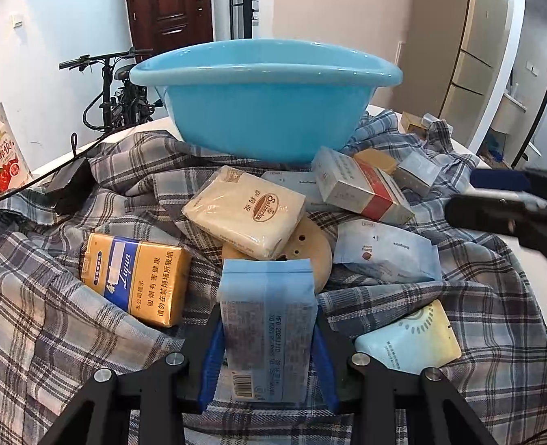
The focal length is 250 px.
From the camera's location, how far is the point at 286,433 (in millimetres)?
106

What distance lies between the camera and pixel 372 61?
0.261 metres

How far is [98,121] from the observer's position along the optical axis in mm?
1015

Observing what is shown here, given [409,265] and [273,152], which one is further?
[273,152]

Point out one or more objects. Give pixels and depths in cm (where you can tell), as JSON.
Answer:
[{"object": "cream pack", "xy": [245, 212], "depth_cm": 17.0}, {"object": "plaid cloth", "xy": [24, 338]}, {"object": "red-and-silver carton", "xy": [361, 187], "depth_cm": 17.8}, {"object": "round tan disc", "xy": [308, 252]}, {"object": "pale blue tissue pack", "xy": [267, 330], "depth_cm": 10.0}, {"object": "blue basin", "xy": [263, 94], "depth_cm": 16.6}]

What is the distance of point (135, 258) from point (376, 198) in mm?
181

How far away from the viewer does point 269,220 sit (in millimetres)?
166

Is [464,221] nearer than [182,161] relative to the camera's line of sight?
Yes

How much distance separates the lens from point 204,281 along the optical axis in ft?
0.533

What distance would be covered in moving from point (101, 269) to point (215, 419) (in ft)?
0.420

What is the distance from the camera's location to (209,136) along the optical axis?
217mm

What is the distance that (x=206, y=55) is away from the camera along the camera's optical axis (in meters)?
0.313

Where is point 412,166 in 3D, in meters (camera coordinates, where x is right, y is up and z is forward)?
(0.165, 0.070, 0.260)

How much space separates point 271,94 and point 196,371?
17.4 cm

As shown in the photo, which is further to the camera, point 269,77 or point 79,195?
point 79,195

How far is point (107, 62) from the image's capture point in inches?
31.56

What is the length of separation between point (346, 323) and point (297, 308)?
0.222 feet

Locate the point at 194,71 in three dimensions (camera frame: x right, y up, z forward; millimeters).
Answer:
(-52, 103, 140)
